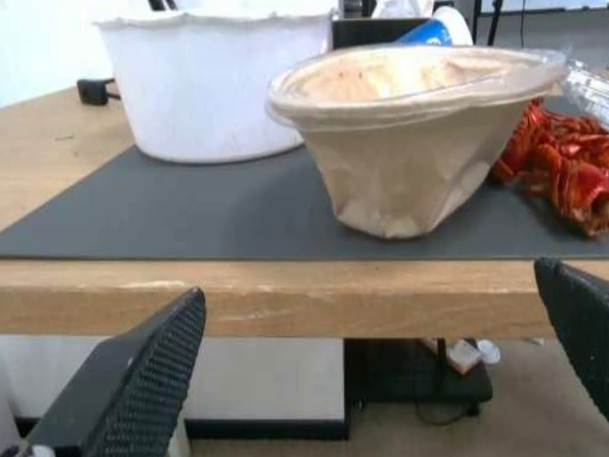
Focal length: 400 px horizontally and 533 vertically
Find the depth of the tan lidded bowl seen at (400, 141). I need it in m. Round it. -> Roughly 0.18 metres from the viewpoint.
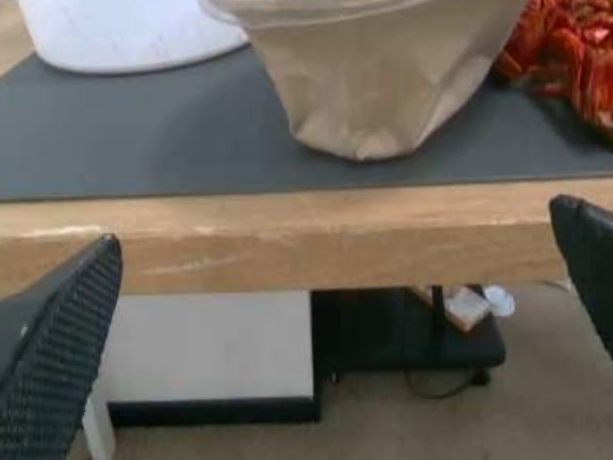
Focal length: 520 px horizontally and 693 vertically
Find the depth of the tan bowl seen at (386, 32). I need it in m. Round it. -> Roughly 0.18 metres from the viewpoint.
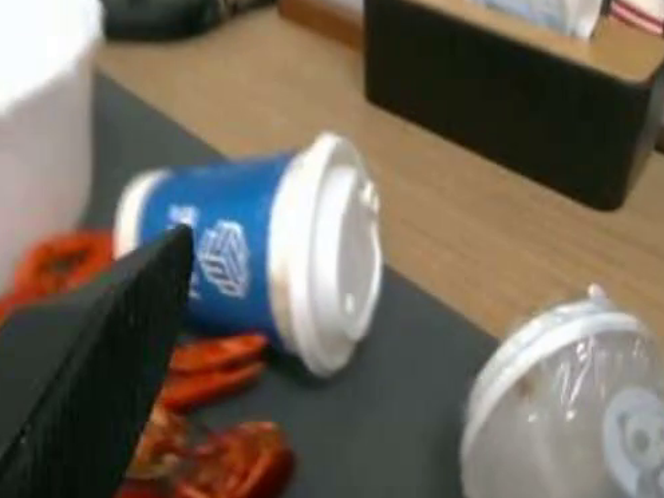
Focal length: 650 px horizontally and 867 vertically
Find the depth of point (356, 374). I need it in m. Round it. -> Roughly 0.34 metres from the viewpoint.
